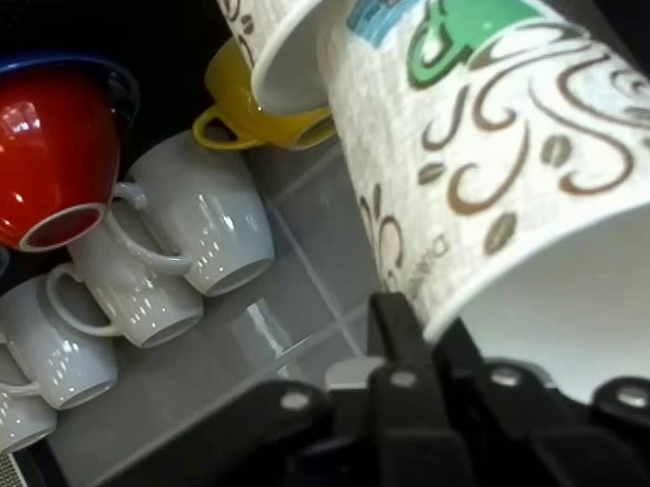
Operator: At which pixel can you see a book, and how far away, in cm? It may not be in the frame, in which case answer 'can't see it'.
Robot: can't see it
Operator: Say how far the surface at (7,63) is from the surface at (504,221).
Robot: 23.7 centimetres
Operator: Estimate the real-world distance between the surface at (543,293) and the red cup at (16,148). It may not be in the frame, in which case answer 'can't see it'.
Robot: 23.6 centimetres
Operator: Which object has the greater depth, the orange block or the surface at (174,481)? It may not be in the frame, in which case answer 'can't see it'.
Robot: can't see it
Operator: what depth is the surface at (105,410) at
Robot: 72.2 centimetres
